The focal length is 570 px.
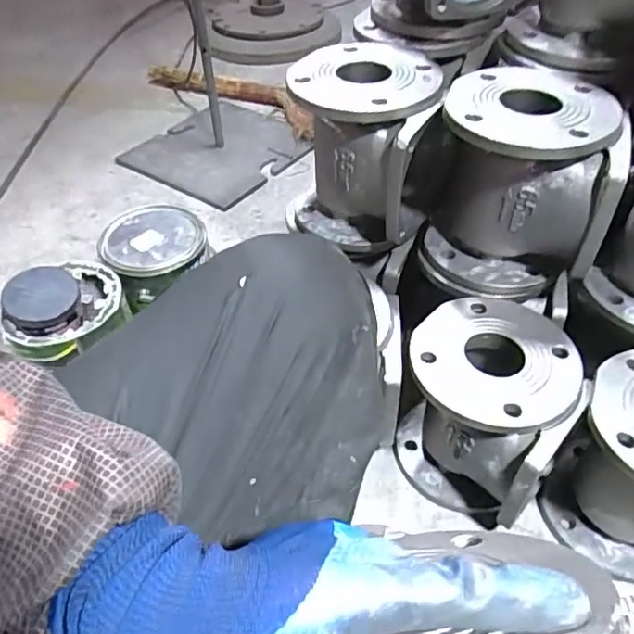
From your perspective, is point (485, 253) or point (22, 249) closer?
point (485, 253)

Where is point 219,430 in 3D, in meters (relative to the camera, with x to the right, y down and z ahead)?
(-0.053, 0.061, 0.308)

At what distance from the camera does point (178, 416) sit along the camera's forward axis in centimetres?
30.2

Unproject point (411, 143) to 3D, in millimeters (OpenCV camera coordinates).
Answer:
(97, -180, 591)

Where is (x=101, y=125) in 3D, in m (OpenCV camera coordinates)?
(-0.522, -0.464, 1.382)

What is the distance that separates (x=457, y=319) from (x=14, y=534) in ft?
1.71

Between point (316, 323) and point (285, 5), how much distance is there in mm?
1420

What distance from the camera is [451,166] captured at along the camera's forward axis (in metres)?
0.70

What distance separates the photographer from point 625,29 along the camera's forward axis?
60.4cm

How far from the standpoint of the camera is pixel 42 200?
116.2cm

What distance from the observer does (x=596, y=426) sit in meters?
0.56

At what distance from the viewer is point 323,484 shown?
33.3 centimetres

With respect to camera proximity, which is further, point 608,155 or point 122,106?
point 122,106

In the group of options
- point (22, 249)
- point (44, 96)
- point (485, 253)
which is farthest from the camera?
point (44, 96)

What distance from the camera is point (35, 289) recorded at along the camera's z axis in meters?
0.73

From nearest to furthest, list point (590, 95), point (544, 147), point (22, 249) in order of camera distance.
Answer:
point (544, 147) < point (590, 95) < point (22, 249)

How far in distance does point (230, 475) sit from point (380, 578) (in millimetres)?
124

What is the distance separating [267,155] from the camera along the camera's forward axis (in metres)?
1.23

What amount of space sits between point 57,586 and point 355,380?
18.5 centimetres

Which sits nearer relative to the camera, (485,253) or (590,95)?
(590,95)

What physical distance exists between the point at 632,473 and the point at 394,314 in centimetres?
29.1

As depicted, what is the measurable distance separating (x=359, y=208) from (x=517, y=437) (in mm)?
328

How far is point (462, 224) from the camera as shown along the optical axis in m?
0.68
